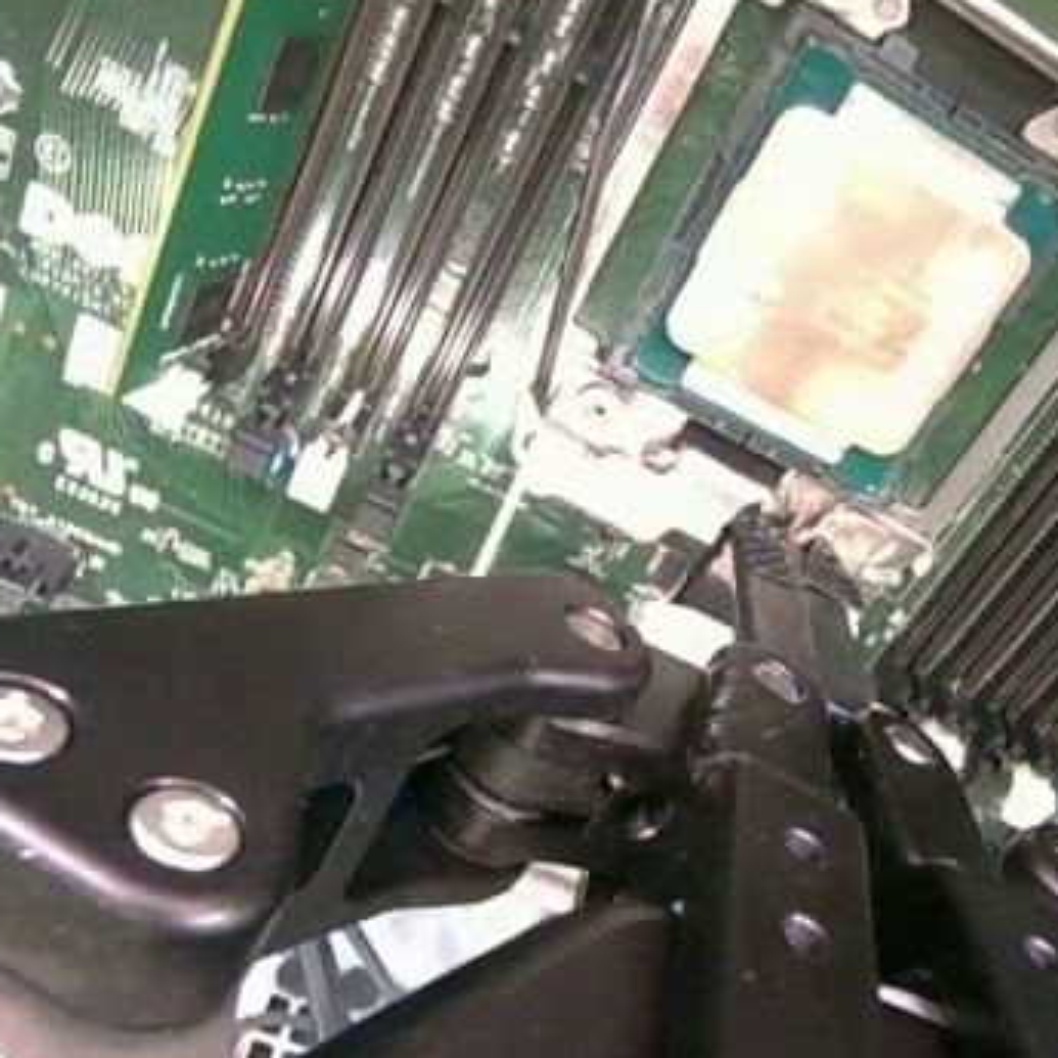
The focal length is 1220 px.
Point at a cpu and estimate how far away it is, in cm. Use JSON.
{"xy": [847, 262], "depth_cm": 17.5}
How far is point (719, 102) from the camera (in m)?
0.170
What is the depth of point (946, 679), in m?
0.219
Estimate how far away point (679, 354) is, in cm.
18.7
